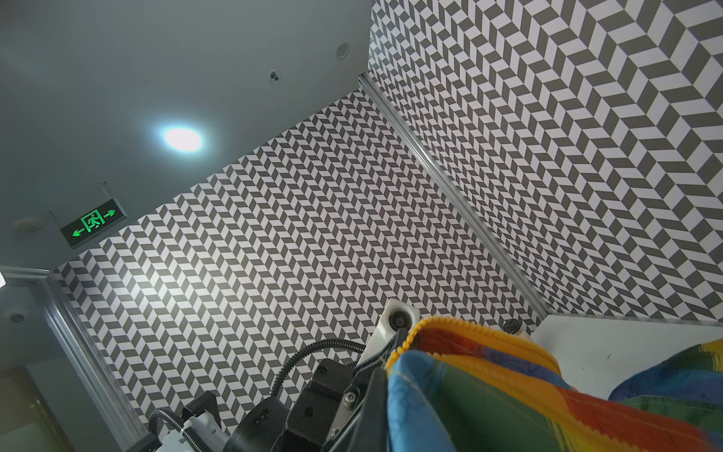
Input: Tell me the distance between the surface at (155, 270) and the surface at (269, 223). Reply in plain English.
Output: approx 29.6 cm
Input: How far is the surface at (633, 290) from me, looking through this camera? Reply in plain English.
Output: Roughly 54.4 cm.
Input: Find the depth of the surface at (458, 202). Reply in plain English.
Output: Around 82.0 cm.
